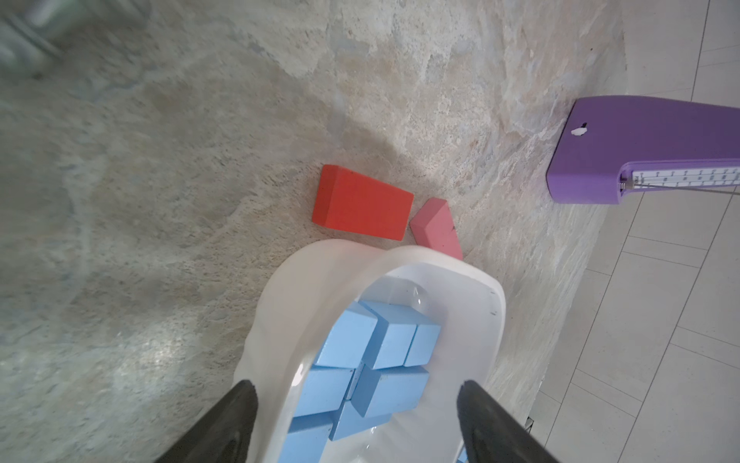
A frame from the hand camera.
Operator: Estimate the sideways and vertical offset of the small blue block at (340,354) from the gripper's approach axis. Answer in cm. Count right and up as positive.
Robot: [-1.0, -2.0]
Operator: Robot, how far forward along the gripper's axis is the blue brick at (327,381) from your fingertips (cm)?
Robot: 2.8
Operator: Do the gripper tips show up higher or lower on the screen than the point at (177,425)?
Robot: Higher.
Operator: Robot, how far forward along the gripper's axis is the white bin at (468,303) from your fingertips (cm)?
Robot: 7.8
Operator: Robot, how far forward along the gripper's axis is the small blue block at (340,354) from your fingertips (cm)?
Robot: 3.3
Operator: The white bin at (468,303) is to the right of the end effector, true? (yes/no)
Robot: Yes.
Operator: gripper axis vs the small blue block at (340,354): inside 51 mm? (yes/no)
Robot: Yes.
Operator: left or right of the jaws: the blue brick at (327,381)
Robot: left
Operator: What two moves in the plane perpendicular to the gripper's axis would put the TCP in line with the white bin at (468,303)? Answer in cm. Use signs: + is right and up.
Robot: [7.5, -2.6]
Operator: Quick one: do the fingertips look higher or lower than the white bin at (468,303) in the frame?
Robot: Lower.
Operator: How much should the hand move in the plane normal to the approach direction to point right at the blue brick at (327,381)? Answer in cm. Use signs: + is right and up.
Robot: [-1.7, -3.4]
